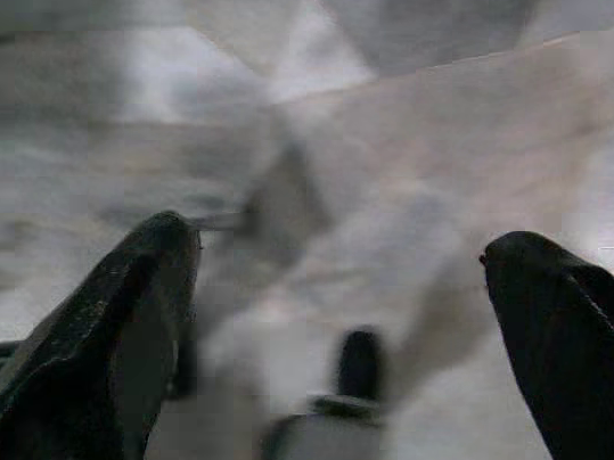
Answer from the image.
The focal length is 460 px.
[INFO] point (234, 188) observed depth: 68.0 centimeters
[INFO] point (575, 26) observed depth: 59.5 centimeters
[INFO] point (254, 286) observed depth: 67.2 centimeters
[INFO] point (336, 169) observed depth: 65.1 centimeters
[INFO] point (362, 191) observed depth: 64.5 centimeters
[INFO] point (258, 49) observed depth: 67.6 centimeters
